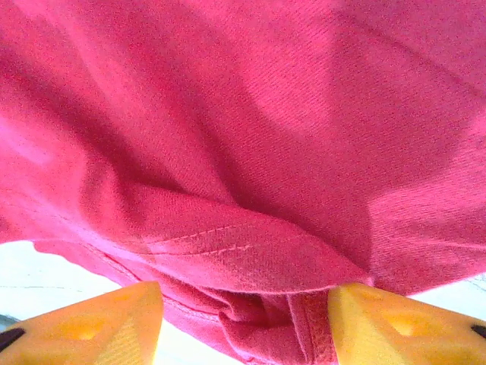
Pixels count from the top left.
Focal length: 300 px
Depth estimate for the bright red cloth t-shirt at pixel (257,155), please. Answer in millimeters. Just the number.
90
In the wrist camera image, what side-to-side and up-down translation aligns the tool tip with the bright red cloth t-shirt in millimeters? Just the number. Count right and down as positive.
[4, -40]
